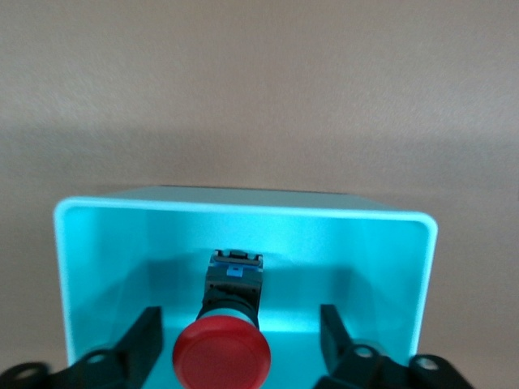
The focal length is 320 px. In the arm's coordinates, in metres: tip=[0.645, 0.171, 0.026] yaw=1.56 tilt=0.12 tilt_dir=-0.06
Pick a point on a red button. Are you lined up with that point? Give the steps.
Red button: pixel (221, 361)
Where the gripper would land: (242, 316)
Gap right in the picture: about -0.004 m
Gap up in the picture: about 0.011 m, after correcting for the viewing angle (in raw pixels, the point is below the landing spot)
Picture right, in the arm's axes = (cos(yaw), sin(yaw)) = (cos(1.56), sin(1.56)) = (0.011, 1.000)
Picture up, in the arm's axes = (-sin(yaw), cos(yaw)) = (-1.000, 0.011)
Move = gap right * picture right + gap up * picture up = -0.004 * (0.011, 1.000) + 0.011 * (-1.000, 0.011) = (-0.011, -0.004) m
Goal = tip + move = (0.645, 0.171) + (-0.011, -0.004) = (0.634, 0.167) m
Length of the move = sqrt((-0.011)^2 + (-0.004)^2) = 0.012 m
Lined up (within 0.02 m)? 0.012 < 0.02, so yes
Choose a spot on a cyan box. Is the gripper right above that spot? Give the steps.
Cyan box: pixel (89, 267)
Where the gripper would land: (242, 316)
Gap right in the picture: about -0.061 m
Gap up in the picture: about 0.040 m
Picture right, in the arm's axes = (cos(yaw), sin(yaw)) = (cos(1.56), sin(1.56)) = (0.011, 1.000)
Picture up, in the arm's axes = (-sin(yaw), cos(yaw)) = (-1.000, 0.011)
Move = gap right * picture right + gap up * picture up = -0.061 * (0.011, 1.000) + 0.040 * (-1.000, 0.011) = (-0.041, -0.061) m
Goal = tip + move = (0.645, 0.171) + (-0.041, -0.061) = (0.604, 0.110) m
Length of the move = sqrt((-0.041)^2 + (-0.061)^2) = 0.073 m
Lined up (within 0.02 m)? 0.073 >= 0.02, so no
